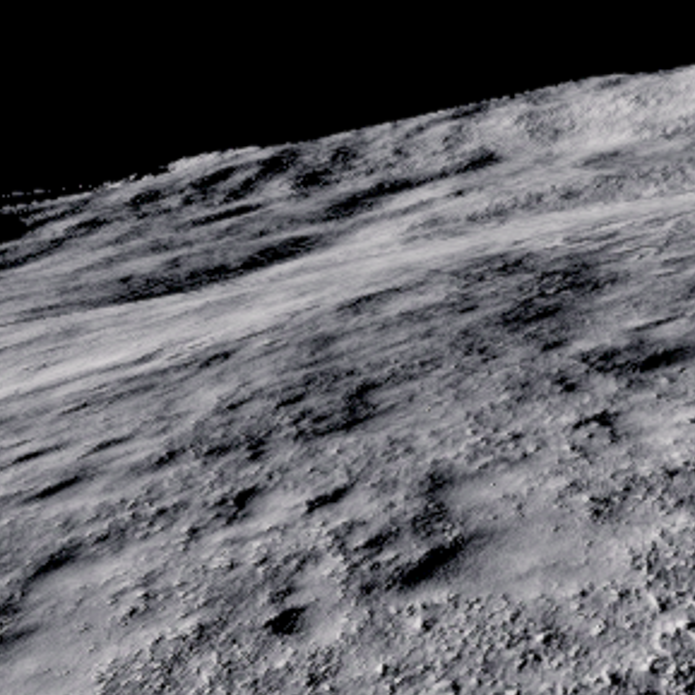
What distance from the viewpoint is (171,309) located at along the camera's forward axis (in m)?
27.0

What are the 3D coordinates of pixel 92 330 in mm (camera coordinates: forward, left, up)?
(24734, 8286, 445)

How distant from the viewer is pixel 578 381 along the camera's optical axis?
10.5 metres

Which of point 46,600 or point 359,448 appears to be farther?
point 359,448

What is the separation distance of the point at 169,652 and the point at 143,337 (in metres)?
16.1

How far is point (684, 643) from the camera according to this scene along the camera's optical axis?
483cm

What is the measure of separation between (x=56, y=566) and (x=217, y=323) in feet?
45.6

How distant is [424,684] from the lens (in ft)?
15.5

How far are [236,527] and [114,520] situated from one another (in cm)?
169

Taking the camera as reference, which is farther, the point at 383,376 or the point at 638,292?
the point at 638,292

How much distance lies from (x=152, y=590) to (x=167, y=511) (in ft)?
6.16

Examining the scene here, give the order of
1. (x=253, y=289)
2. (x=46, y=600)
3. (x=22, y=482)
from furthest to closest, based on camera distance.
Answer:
(x=253, y=289), (x=22, y=482), (x=46, y=600)

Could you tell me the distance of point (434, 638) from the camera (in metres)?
5.23

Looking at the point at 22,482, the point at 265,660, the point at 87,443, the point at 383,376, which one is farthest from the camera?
the point at 383,376

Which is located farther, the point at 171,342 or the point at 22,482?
the point at 171,342

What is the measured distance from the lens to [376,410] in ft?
35.5

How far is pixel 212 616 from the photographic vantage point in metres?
5.94

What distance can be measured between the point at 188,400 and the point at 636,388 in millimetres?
7057

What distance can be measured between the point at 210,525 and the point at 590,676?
4.34m

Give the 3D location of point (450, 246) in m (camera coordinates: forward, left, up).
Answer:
(32.60, -3.90, 3.64)

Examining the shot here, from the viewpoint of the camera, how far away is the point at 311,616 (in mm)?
5733

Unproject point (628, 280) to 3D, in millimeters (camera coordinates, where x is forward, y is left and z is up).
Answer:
(16770, -5538, 1146)

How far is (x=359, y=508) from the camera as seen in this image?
7630 millimetres
